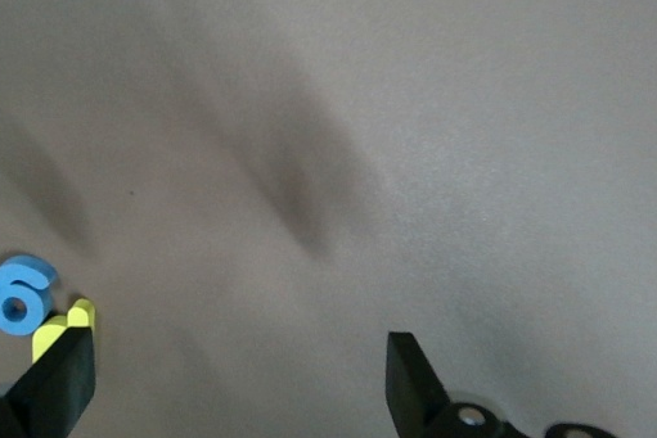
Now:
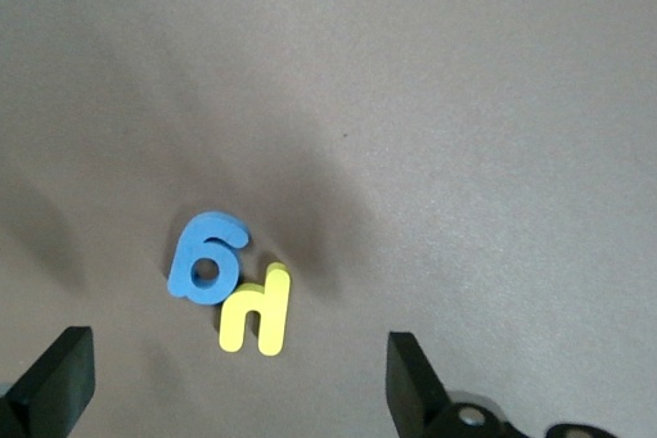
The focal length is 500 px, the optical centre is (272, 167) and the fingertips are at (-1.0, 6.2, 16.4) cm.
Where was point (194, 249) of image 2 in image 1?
[3, 290]
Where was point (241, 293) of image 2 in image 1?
[47, 326]
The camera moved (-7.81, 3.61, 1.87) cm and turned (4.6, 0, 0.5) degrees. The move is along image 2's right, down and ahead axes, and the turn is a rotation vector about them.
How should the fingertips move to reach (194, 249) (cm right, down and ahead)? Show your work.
Same point in image 1: (3, 290)
Lens distortion: small
Without the rotation = (3, 290) rotated by (-4.6, 0, -0.5) degrees = (-2, 336)
Parallax in x = -2 - 194 = -196 px
Pixels from centre = -2 - 272 = -274 px
Depth = (focal length * move right - pixels from centre * move ahead) / parallax = (500 * (-7.81) - (-274) * 1.87) / (-196) = (-3905 - (-512.38)) / (-196) = -3392.62 / (-196) = 17.3 cm
Right of the camera = (x - centre x) * depth / focal length = (194 - 272) * 17.3 / 500 = -2.7 cm
Down from the camera = (y - centre y) * depth / focal length = (249 - 167) * 17.3 / 500 = 2.8 cm
Offset = (right, down, depth) - fingertips = (-2.7, 2.8, 17.3) - (-1.0, 6.2, 16.4) = (-1.7, -3.4, 0.9) cm
If I closed now, would that point be between the fingertips? no
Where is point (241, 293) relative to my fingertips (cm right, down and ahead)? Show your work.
Same point in image 1: (47, 326)
Lens distortion: small
Without the rotation = (47, 326) rotated by (-4.6, 0, -0.5) degrees = (42, 374)
Parallax in x = 42 - 241 = -199 px
Pixels from centre = 42 - 272 = -230 px
Depth = (focal length * move right - pixels from centre * move ahead) / parallax = (500 * (-7.81) - (-230) * 1.87) / (-199) = (-3905 - (-430.1)) / (-199) = -3474.9 / (-199) = 17.5 cm
Right of the camera = (x - centre x) * depth / focal length = (241 - 272) * 17.5 / 500 = -1.1 cm
Down from the camera = (y - centre y) * depth / focal length = (293 - 167) * 17.5 / 500 = 4.4 cm
Offset = (right, down, depth) - fingertips = (-1.1, 4.4, 17.5) - (-1.0, 6.2, 16.4) = (-0.1, -1.8, 1.1) cm
If I closed now, would that point be between the fingertips? maybe
